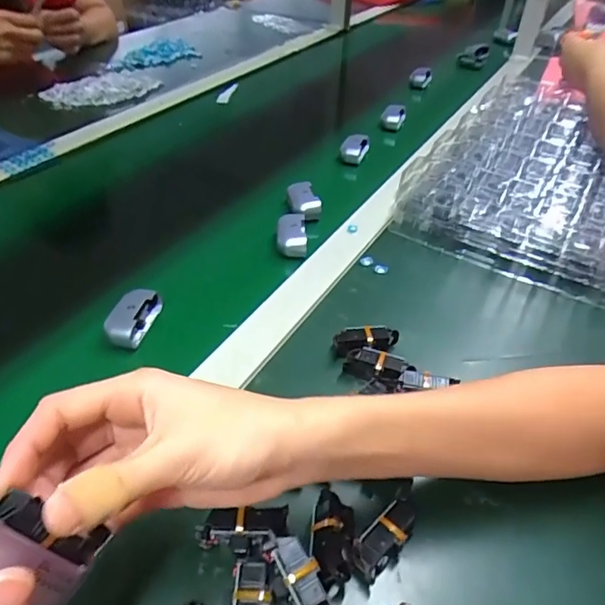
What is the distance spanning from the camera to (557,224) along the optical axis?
0.532m

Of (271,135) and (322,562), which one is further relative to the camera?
(271,135)

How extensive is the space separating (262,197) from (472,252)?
27.1 centimetres

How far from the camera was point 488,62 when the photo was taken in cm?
114.8

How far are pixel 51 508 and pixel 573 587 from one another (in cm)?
29.0

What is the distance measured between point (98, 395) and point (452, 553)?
0.228 metres

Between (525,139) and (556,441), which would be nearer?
(556,441)

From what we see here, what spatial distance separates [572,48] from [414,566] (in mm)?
776

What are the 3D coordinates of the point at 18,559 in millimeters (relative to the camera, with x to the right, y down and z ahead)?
(-107, 97, 195)

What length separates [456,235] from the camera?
0.538m

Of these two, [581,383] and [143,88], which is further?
[143,88]

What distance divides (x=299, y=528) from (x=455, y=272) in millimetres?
312

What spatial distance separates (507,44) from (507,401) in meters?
1.152

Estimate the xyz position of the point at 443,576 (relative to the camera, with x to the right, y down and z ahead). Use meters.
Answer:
(0.083, 0.161, 0.303)

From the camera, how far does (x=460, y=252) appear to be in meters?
0.543

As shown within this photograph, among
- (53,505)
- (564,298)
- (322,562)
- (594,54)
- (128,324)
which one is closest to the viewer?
(53,505)

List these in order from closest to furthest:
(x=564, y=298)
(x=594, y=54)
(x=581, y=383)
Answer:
(x=581, y=383)
(x=564, y=298)
(x=594, y=54)

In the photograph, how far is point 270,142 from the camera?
1204mm

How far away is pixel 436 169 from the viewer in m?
0.601

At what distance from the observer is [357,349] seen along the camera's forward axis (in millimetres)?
422

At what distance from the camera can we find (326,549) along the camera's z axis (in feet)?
0.958

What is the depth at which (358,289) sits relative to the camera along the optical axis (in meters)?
0.503

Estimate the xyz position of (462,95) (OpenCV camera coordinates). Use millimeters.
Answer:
(349, -451, 1130)
